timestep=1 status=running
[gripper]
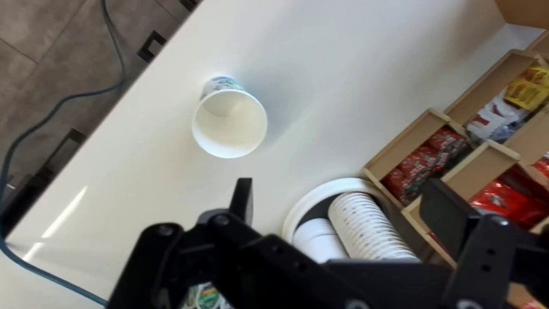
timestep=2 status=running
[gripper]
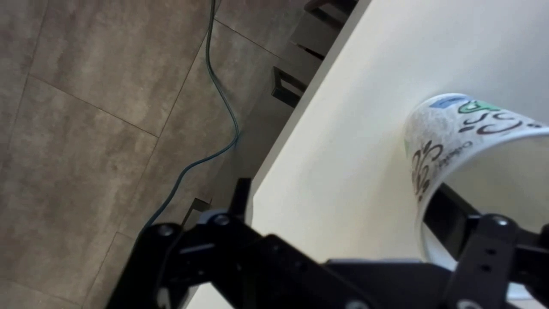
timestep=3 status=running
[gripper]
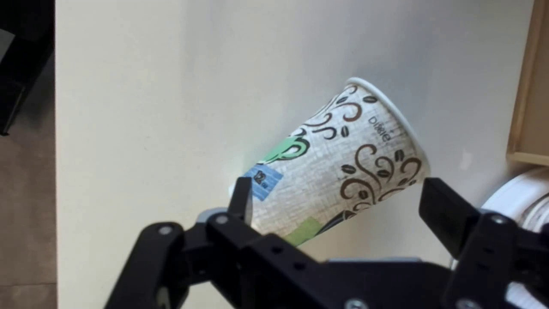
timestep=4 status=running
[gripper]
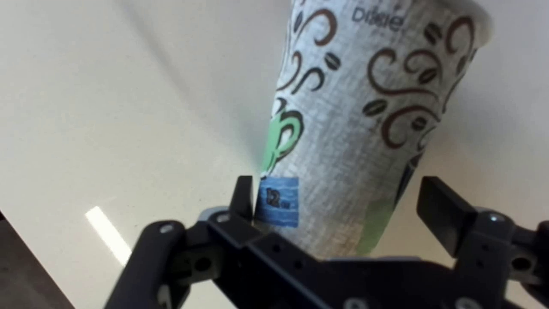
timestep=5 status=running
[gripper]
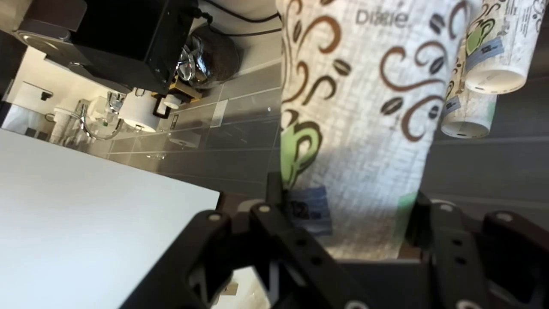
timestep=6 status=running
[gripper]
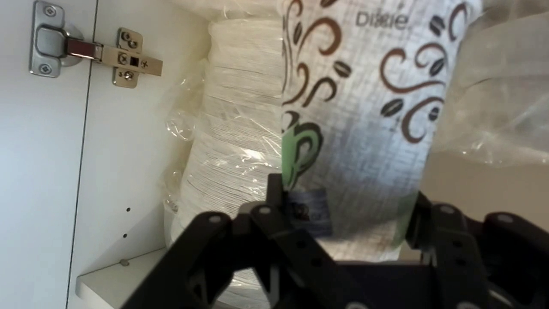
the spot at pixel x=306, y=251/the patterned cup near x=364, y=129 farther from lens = patterned cup near x=364, y=129
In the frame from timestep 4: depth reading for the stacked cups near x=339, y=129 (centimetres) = 12.2
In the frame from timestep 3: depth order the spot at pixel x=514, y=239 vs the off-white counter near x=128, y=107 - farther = off-white counter near x=128, y=107
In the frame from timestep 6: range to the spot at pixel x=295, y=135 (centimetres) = 12.5
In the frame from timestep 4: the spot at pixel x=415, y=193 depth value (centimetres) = 19.4
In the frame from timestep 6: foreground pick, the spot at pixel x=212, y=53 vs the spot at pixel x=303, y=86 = spot at pixel x=303, y=86
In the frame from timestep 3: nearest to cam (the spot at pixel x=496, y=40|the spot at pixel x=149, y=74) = spot at pixel x=149, y=74
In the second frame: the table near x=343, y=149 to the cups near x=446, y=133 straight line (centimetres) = 8.7
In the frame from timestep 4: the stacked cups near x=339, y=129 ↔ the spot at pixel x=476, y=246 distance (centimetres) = 5.9
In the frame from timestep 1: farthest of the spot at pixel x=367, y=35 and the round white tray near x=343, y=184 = round white tray near x=343, y=184
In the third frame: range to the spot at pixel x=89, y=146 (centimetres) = 22.0
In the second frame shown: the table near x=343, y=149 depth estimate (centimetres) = 24.9
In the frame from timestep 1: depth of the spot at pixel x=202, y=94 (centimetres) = 43.9
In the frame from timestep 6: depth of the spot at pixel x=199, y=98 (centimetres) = 35.8
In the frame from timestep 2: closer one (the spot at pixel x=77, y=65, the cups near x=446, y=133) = cups near x=446, y=133
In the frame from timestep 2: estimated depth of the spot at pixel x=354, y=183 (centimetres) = 26.0
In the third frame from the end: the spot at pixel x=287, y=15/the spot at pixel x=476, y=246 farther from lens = spot at pixel x=287, y=15
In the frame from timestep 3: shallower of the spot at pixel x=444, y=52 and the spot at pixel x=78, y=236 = spot at pixel x=78, y=236
